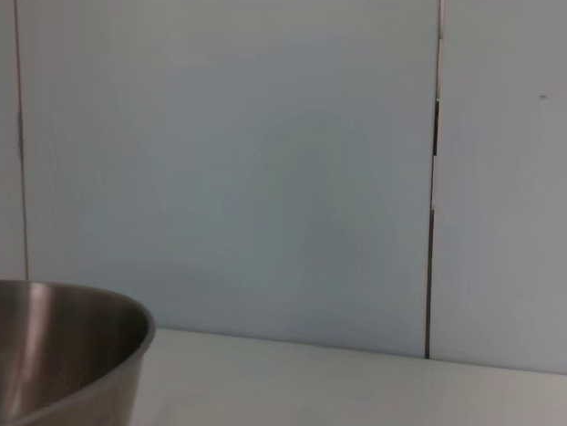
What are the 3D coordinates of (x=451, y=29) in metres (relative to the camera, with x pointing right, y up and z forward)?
(0.131, 0.143, 0.433)

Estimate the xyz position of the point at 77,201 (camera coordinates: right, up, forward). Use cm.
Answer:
(-20.6, 1.2, 55.9)

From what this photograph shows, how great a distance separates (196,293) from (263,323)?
0.238 ft

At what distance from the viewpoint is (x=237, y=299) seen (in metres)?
0.519

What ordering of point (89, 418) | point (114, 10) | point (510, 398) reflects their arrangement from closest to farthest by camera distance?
point (89, 418) → point (510, 398) → point (114, 10)

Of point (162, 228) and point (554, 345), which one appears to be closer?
point (554, 345)

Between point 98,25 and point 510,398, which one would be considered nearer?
point 510,398

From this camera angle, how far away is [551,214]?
1.403 feet

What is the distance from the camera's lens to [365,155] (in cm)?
46.6

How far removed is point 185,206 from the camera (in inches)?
20.64

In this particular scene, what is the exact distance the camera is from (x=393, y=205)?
1.522ft

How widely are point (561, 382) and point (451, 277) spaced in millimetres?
111

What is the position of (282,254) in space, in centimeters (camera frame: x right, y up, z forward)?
(-0.1, -3.8, 50.0)

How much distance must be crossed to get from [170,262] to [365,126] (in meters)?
0.227

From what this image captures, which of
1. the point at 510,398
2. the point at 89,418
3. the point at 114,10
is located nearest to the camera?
the point at 89,418

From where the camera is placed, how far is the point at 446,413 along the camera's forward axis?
1.246 feet

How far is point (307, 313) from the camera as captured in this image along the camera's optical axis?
49.9 centimetres

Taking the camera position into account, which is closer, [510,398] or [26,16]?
[510,398]

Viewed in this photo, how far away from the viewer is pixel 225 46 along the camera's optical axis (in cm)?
49.1

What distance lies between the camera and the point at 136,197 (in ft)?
1.769

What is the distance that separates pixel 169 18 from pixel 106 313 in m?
0.311

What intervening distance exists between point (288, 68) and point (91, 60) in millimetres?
197

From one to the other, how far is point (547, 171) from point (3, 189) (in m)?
0.512
